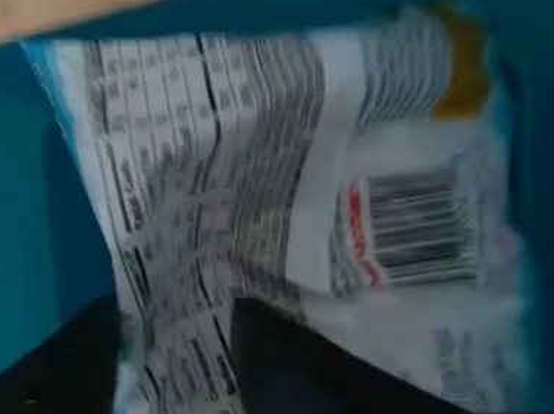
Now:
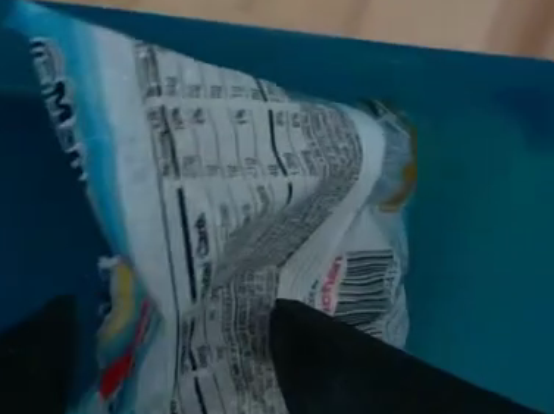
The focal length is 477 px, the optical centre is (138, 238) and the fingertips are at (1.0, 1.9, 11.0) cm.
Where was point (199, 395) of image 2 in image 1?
[218, 331]
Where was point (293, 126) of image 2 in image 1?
[232, 67]
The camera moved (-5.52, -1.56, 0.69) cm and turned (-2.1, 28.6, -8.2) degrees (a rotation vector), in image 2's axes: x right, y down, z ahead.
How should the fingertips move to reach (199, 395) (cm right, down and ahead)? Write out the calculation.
Match in image 1: (218, 331)
Lens distortion: small
With the camera's turn undone = (218, 331) rotated by (2.1, -28.6, 8.2) degrees = (-40, 310)
Disparity in x = -40 - 199 = -239 px
Pixels from centre = -40 - 138 = -178 px
Depth = (focal length · move right - pixels from centre · move ahead) / disparity = (477 · (-5.52) - (-178) · 0.69) / (-239) = (-2633.04 - (-122.82)) / (-239) = -2510.22 / (-239) = 10.5 cm
Right of the camera = (x - centre x) · depth / focal length = (199 - 138) · 10.5 / 477 = 1.3 cm
Down from the camera = (y - centre y) · depth / focal length = (395 - 238) · 10.5 / 477 = 3.5 cm
From the fingertips = (right, down, depth) - fingertips = (1.3, 3.5, 10.5) - (1.0, 1.9, 11.0) = (0.3, 1.6, -0.5) cm
If I closed now, would that point be between the fingertips? maybe
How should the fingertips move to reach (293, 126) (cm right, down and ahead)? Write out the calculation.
Match in image 1: (232, 67)
Lens distortion: small
With the camera's turn undone = (232, 67) rotated by (2.1, -28.6, 8.2) degrees = (15, 42)
Disparity in x = 15 - 293 = -278 px
Pixels from centre = 15 - 138 = -123 px
Depth = (focal length · move right - pixels from centre · move ahead) / disparity = (477 · (-5.52) - (-123) · 0.69) / (-278) = (-2633.04 - (-84.87)) / (-278) = -2548.17 / (-278) = 9.2 cm
Right of the camera = (x - centre x) · depth / focal length = (293 - 138) · 9.2 / 477 = 3.0 cm
Down from the camera = (y - centre y) · depth / focal length = (126 - 238) · 9.2 / 477 = -2.2 cm
From the fingertips = (right, down, depth) - fingertips = (3.0, -2.2, 9.2) - (1.0, 1.9, 11.0) = (2.0, -4.1, -1.8) cm
If I closed now, would that point be between the fingertips? no
